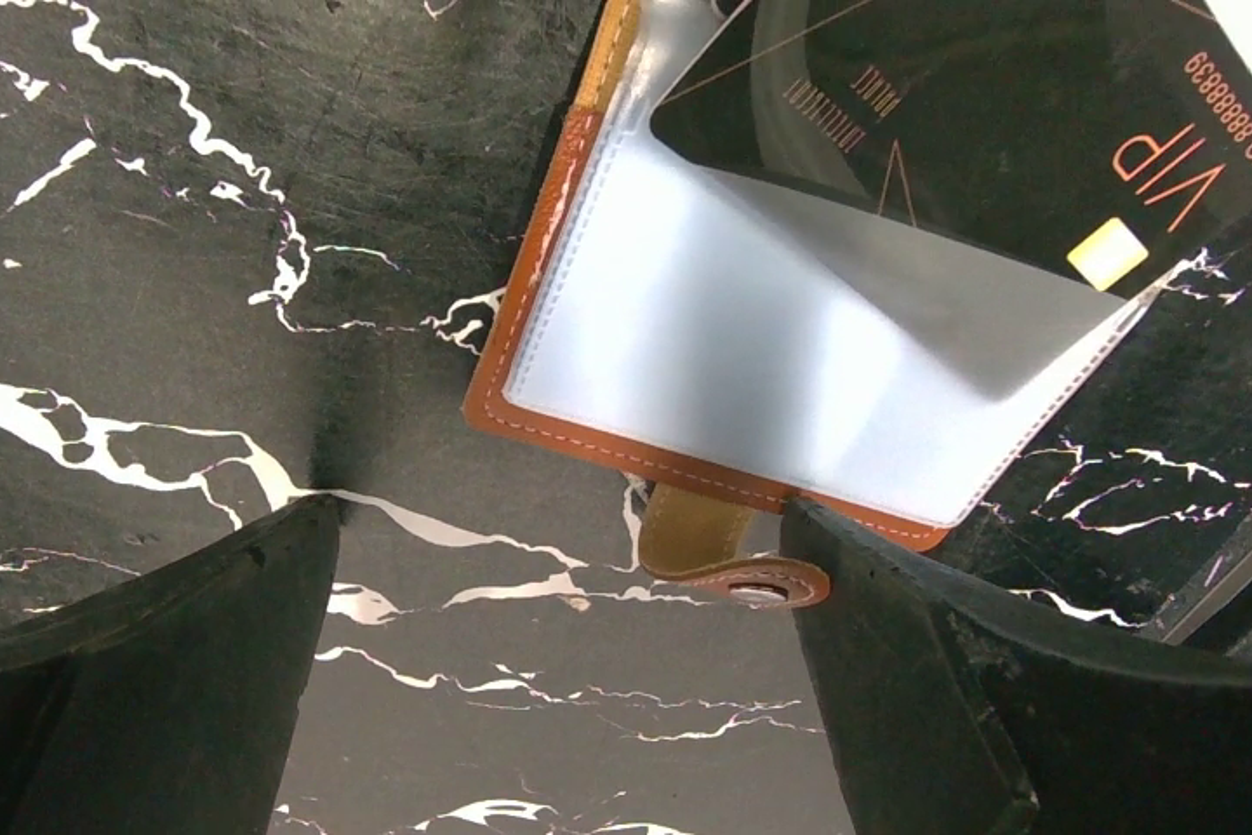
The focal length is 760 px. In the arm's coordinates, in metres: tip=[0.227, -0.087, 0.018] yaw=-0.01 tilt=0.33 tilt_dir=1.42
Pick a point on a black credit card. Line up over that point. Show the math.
Black credit card: at (1059, 131)
Spot straight below the gripper: (554, 506)
Gap right in the picture: about 0.070 m
Gap up in the picture: about 0.074 m
Picture right, in the arm's axes = (cos(yaw), sin(yaw)) = (cos(-0.01), sin(-0.01)) = (1.000, -0.010)
Picture up, in the arm's axes = (-sin(yaw), cos(yaw)) = (0.010, 1.000)
Move = gap right * picture right + gap up * picture up = 0.070 * (1.000, -0.010) + 0.074 * (0.010, 1.000) = (0.071, 0.073) m
Target = tip + move = (0.227, -0.087) + (0.071, 0.073) = (0.298, -0.014) m
Length of the move = sqrt(0.071^2 + 0.073^2) = 0.102 m
Already lined up (within 0.02 m)? 0.102 >= 0.02, so no
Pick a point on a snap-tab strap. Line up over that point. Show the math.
Snap-tab strap: at (691, 538)
Spot straight below the gripper: (554, 506)
Gap right in the picture: about 0.026 m
Gap up in the picture: about -0.003 m
Picture right, in the arm's axes = (cos(yaw), sin(yaw)) = (cos(-0.01), sin(-0.01)) = (1.000, -0.010)
Picture up, in the arm's axes = (-sin(yaw), cos(yaw)) = (0.010, 1.000)
Move = gap right * picture right + gap up * picture up = 0.026 * (1.000, -0.010) + (-0.003) * (0.010, 1.000) = (0.026, -0.003) m
Target = tip + move = (0.227, -0.087) + (0.026, -0.003) = (0.253, -0.090) m
Length of the move = sqrt(0.026^2 + (-0.003)^2) = 0.026 m
Already lined up (within 0.02 m)? 0.026 >= 0.02, so no
